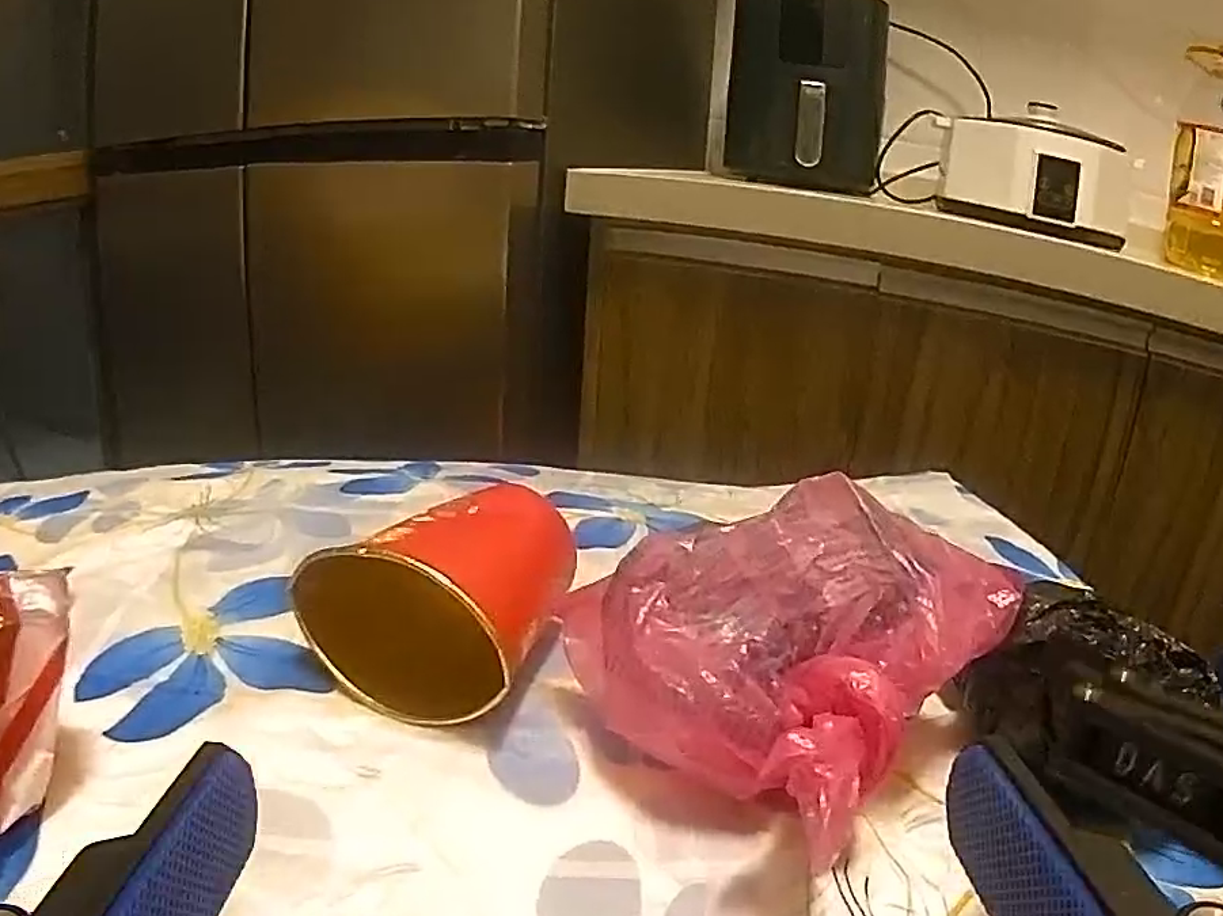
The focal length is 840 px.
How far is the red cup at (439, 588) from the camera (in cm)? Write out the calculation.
Physical span ≈ 6.6 cm
Edge pixels: (411, 518), (488, 711)
Apparent span = √((488 - 411)² + (711 - 518)²) = 208 px
Distance from the camera = focal length × physical span / apparent span = 840 × 6.6 / 208 = 26.7 cm
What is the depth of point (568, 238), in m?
0.882
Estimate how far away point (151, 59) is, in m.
0.859
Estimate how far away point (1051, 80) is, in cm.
105.4
